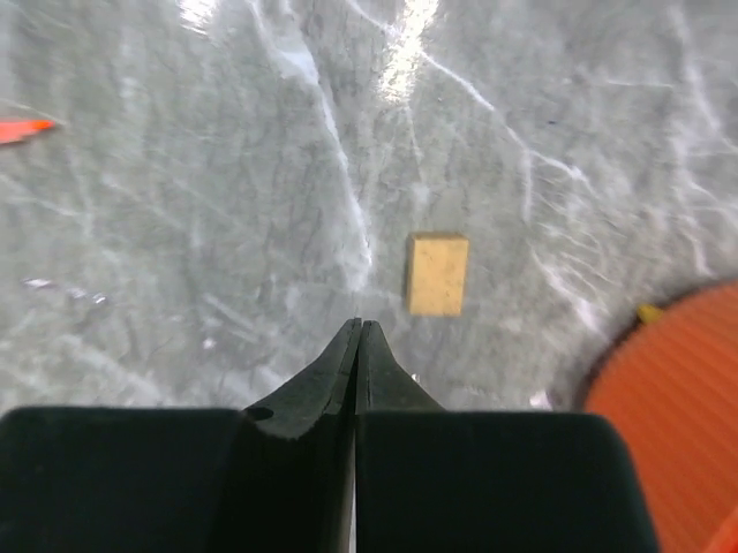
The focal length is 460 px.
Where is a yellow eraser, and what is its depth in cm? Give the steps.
Position in the image: (436, 273)
Edge pixels: (434, 315), (440, 233)
Span in pixels = √((440 - 434)² + (315 - 233)²) = 82 px
Actual span ≈ 3.4 cm
Depth = focal length × actual span / span in pixels = 460 × 3.4 / 82 = 19.1 cm
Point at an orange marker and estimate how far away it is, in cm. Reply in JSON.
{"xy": [21, 127], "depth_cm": 15.9}
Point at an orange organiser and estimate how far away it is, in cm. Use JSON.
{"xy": [664, 388], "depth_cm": 16.4}
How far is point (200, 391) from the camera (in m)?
0.206
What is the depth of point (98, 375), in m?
0.199
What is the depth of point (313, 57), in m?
0.162
